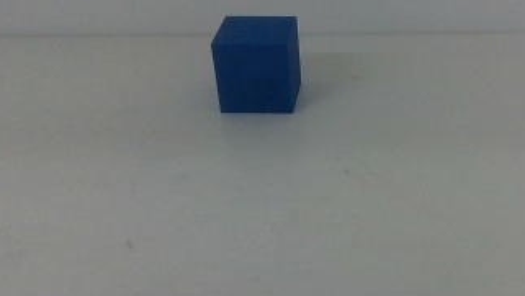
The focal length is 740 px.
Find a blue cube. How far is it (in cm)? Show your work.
Location: (257, 62)
Endpoints: (255, 17), (255, 112)
Span in the image = 112 - 17 = 95 px
Physical span: about 6.6 cm
Depth = focal length * physical span / span in the image = 740 * 6.6 / 95 = 51.4 cm
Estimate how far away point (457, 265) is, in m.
0.38
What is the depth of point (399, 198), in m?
0.43
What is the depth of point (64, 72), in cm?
57.6
